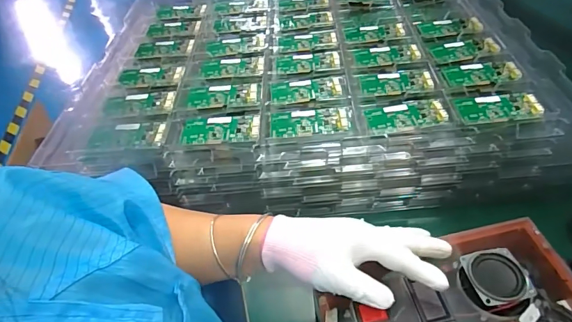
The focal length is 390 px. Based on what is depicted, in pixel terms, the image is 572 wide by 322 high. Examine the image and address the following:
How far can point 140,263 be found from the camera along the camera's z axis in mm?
262

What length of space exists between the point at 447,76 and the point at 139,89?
1.430ft

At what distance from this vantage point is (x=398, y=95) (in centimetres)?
51.1

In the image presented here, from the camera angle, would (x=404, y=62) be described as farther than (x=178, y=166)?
Yes

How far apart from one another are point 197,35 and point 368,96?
0.334 metres

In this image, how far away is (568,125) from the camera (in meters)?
0.419

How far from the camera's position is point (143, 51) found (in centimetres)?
65.1

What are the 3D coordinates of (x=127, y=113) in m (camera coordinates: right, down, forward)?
(-0.213, -0.065, 0.545)

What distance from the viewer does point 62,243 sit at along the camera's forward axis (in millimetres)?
227

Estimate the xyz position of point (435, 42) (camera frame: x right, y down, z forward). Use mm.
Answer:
(233, -184, 585)

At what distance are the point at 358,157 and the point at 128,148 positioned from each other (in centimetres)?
27.7

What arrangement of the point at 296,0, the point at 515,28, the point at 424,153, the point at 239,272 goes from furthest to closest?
the point at 296,0 → the point at 515,28 → the point at 424,153 → the point at 239,272

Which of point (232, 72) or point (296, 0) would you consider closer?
point (232, 72)

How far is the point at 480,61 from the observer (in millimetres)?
533

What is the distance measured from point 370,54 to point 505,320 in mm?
392

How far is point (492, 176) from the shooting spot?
1.586 feet

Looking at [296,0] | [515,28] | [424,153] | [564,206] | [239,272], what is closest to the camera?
[239,272]

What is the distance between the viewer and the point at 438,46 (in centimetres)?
57.7

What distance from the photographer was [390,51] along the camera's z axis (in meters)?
0.580

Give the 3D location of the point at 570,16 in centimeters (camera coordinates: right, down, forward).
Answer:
(65.1, -33.0, 84.0)

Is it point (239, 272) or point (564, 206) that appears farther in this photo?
point (564, 206)

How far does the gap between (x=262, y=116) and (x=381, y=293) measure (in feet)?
0.851

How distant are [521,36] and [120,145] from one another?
59.4 centimetres
